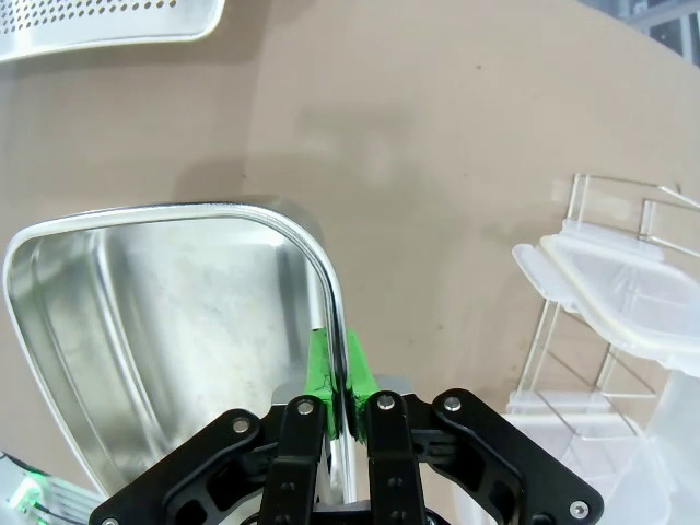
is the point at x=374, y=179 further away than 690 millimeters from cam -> No.
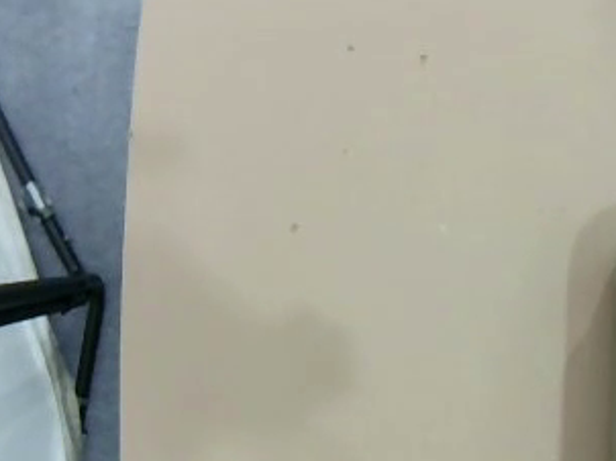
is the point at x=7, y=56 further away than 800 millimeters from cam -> Yes.
